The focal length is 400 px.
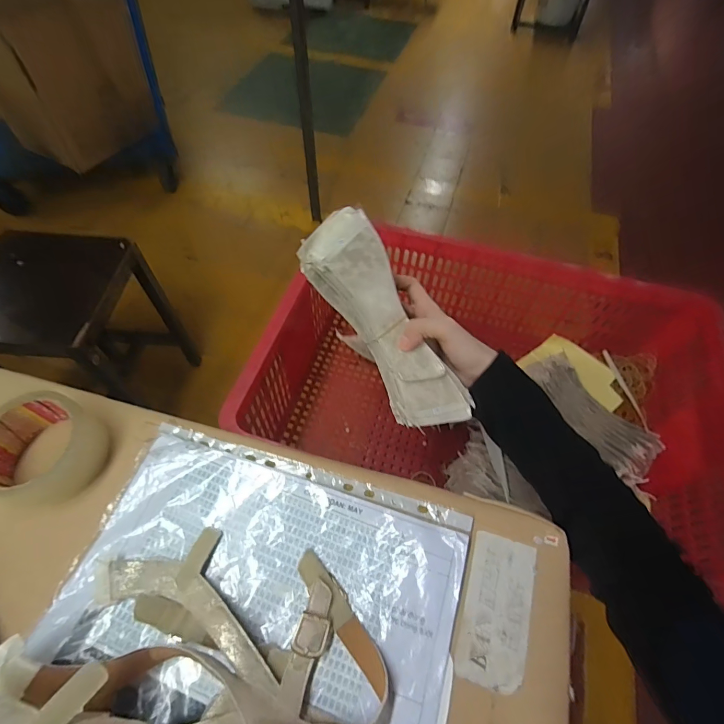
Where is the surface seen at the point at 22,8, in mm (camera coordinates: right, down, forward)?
(-982, -1023, 1161)

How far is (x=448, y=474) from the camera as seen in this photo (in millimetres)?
602

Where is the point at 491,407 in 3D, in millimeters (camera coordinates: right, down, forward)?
(132, 46, 411)

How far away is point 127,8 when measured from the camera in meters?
1.290

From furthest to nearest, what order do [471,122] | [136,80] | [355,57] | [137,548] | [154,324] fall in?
[355,57], [471,122], [136,80], [154,324], [137,548]

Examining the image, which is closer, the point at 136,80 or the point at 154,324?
the point at 154,324

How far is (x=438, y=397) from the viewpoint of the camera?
1.276 feet

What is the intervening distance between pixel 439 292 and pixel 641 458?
39.8cm

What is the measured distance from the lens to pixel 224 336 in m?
1.319

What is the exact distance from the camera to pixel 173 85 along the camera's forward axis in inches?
88.82

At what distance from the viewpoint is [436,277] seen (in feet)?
2.298

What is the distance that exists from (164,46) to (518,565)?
2887mm

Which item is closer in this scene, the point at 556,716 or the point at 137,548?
the point at 556,716

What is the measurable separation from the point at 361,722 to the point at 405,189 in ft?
6.122

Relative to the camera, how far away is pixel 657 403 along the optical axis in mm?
659

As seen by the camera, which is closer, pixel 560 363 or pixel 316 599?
pixel 316 599

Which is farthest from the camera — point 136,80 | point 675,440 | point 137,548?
point 136,80

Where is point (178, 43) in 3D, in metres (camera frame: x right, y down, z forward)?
(-0.999, -1.734, 2.181)

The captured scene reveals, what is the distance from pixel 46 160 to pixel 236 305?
3.215ft

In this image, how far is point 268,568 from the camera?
1.085ft

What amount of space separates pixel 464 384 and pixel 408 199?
1.551 metres

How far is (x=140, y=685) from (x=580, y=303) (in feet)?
2.354

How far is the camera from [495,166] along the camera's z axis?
6.102 feet
